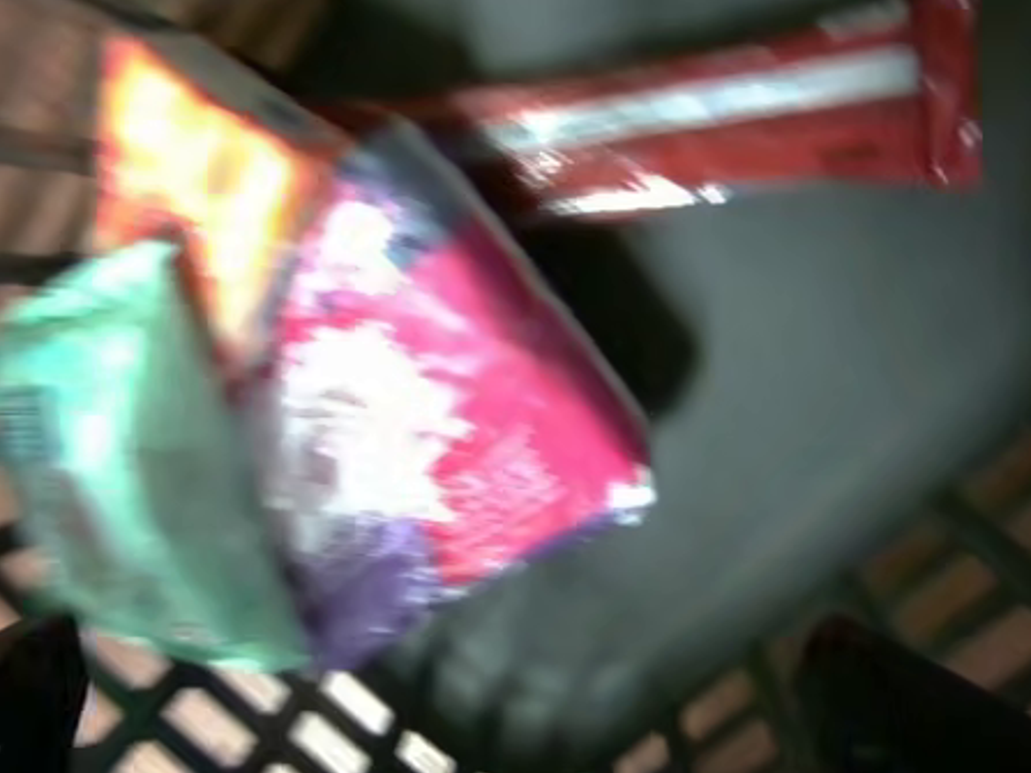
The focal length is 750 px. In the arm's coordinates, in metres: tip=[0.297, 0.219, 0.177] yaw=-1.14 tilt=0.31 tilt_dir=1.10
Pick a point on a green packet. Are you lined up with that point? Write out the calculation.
Green packet: at (118, 446)
Going straight down, the gripper lands at: (507, 439)
Gap right in the image ~ -0.087 m
Gap up in the image ~ 0.002 m
Image right, in the arm's axes = (cos(yaw), sin(yaw)) = (cos(-1.14), sin(-1.14)) = (0.418, -0.909)
Image up, in the arm's axes = (-sin(yaw), cos(yaw)) = (0.909, 0.418)
Move = gap right * image right + gap up * image up = -0.087 * (0.418, -0.909) + 0.002 * (0.909, 0.418) = (-0.035, 0.080) m
Target = tip + move = (0.297, 0.219) + (-0.035, 0.080) = (0.262, 0.299) m
Length of the move = sqrt((-0.035)**2 + 0.080**2) = 0.087 m
Lined up (within 0.02 m)? 0.087 >= 0.02, so no
